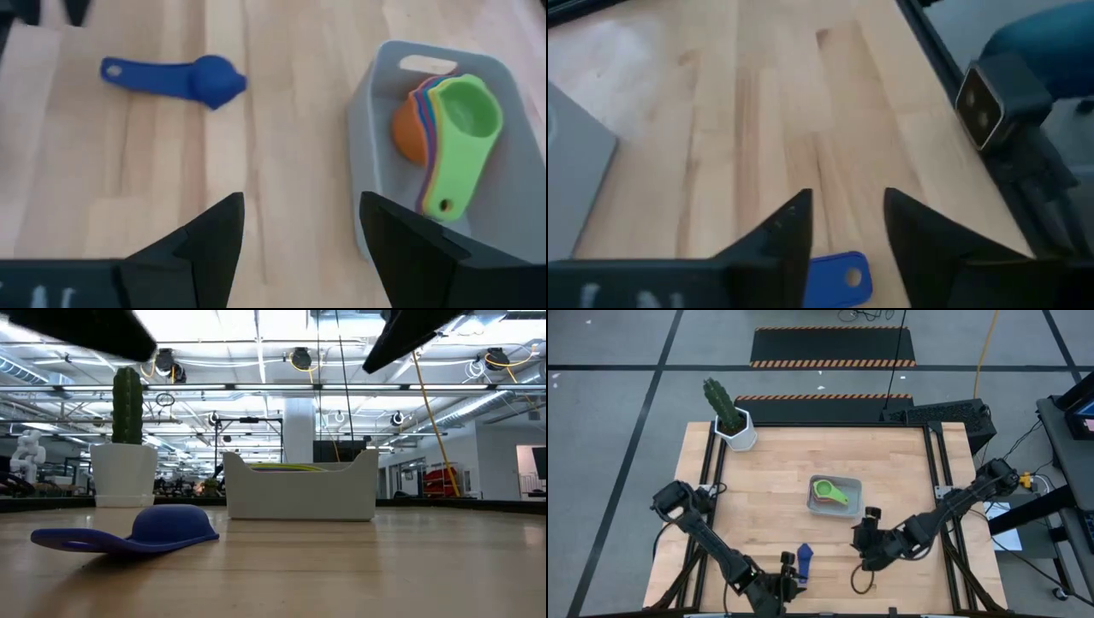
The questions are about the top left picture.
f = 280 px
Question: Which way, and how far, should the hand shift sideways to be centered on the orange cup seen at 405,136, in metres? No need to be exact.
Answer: Right by 0.12 m

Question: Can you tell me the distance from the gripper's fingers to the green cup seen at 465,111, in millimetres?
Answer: 221 mm

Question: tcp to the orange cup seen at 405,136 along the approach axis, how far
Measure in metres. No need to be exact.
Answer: 0.17 m

